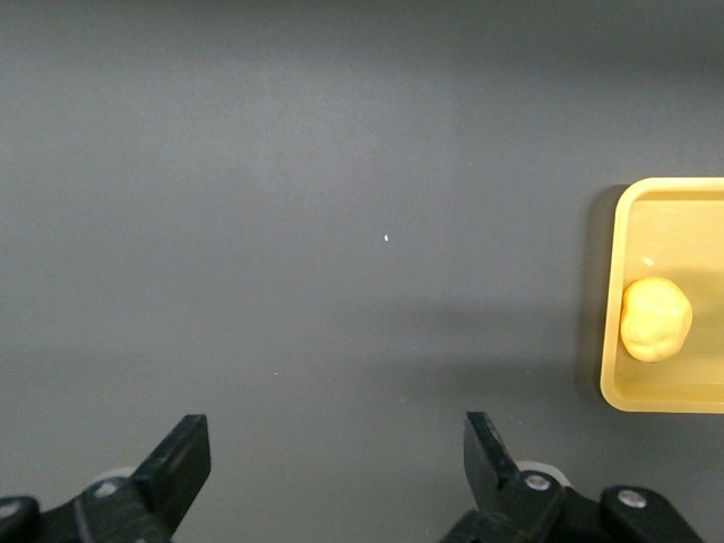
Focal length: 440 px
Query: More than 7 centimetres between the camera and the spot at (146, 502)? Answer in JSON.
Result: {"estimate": true}
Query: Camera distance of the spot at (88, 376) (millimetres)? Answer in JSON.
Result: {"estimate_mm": 552}
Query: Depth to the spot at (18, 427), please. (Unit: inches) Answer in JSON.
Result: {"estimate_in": 22.4}
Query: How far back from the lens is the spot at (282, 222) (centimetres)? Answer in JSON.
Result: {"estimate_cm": 51.0}
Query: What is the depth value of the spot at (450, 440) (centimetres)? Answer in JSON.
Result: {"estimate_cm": 54.3}
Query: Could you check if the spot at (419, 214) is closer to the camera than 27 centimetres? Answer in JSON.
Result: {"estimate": false}
